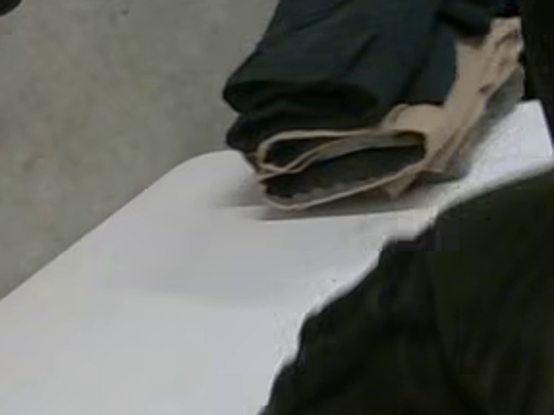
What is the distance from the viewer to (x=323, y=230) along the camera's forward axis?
65.4cm

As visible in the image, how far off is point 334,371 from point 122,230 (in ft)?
2.217

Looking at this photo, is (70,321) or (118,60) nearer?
(70,321)

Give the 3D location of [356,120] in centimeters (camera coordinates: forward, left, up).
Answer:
(60.7, -6.1, 6.8)

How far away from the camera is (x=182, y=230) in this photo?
0.778 m

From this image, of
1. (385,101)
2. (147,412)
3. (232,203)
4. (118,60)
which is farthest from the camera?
(118,60)

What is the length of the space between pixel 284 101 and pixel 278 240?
0.394ft

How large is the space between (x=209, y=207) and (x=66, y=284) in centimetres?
17.1

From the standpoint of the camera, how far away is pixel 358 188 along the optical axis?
649 millimetres

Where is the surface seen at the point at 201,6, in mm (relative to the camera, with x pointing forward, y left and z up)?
(1081, 109, 286)

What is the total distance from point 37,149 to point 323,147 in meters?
0.365

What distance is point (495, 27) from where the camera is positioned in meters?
0.682

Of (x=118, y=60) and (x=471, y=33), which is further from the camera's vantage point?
(x=118, y=60)

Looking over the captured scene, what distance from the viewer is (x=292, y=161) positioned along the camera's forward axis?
2.185 feet

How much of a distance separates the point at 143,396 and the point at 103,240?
1.189 ft

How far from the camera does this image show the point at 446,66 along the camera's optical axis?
624 millimetres

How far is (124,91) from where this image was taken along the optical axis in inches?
37.49

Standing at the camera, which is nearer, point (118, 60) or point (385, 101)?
point (385, 101)

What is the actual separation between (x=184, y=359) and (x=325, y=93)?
9.55 inches

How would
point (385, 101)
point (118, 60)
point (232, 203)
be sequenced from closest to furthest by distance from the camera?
1. point (385, 101)
2. point (232, 203)
3. point (118, 60)

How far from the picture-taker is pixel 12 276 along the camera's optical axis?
804 millimetres

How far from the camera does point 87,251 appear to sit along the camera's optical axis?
82.5cm

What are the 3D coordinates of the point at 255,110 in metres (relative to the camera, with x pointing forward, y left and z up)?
(0.674, 0.020, 0.085)
